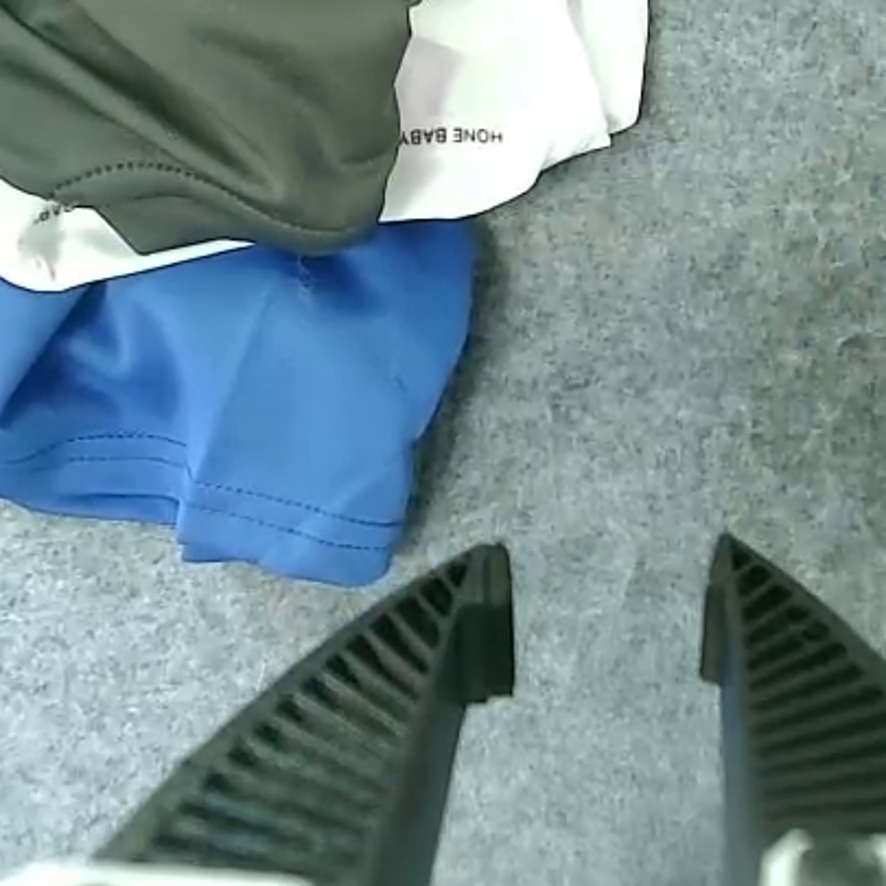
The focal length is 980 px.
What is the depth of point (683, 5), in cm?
27.9
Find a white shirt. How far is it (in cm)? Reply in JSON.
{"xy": [517, 84], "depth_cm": 24.8}
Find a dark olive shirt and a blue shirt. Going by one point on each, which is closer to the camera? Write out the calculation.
Dark olive shirt: at (134, 42), depth ≈ 20.0 cm
Blue shirt: at (224, 412), depth ≈ 23.3 cm
Depths: 20.0 < 23.3
Closer to the camera: dark olive shirt
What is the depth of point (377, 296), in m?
0.239
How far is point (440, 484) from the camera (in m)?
0.269
